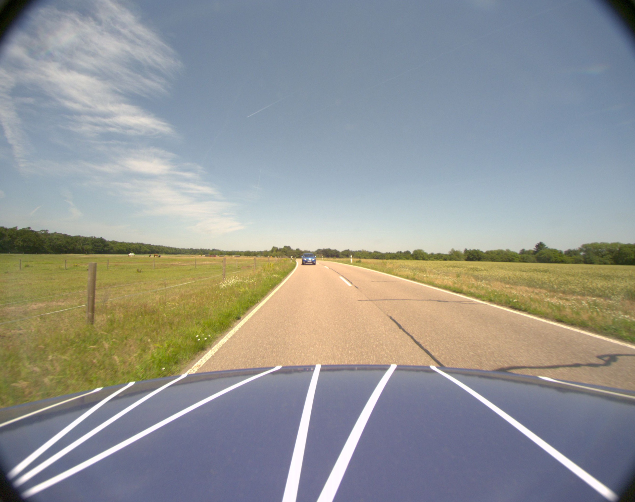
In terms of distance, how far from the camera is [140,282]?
53.7 ft

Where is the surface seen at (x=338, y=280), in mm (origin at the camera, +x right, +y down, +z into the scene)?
(1173, 1565, 12991)

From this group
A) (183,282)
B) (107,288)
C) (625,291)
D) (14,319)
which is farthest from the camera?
(183,282)

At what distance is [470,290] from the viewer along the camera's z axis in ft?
28.0

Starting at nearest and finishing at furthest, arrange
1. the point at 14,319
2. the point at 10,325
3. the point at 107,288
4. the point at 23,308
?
the point at 10,325 → the point at 14,319 → the point at 23,308 → the point at 107,288

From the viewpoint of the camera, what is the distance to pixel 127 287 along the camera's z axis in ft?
46.3

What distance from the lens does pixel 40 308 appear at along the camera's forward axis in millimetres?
8682

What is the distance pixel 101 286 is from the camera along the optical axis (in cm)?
1460

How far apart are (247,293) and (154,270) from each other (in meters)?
27.6

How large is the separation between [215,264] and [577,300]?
1732 inches

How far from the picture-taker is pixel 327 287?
10.3m

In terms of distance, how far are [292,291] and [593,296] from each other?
13.3m

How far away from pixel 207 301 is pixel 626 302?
1682cm

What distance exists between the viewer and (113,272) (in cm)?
2668

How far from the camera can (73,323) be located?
597 centimetres

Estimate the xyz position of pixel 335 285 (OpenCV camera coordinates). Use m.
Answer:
(0.85, 1.56, 10.88)

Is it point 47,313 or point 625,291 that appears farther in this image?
point 625,291

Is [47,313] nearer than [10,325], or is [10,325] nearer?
[10,325]

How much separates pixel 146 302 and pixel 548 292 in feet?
62.2

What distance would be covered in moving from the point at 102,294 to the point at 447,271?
2570 cm

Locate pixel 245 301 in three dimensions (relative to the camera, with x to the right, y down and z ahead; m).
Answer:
(-2.24, 1.47, 6.85)

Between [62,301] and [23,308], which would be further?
[62,301]

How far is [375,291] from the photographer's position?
9.31 m
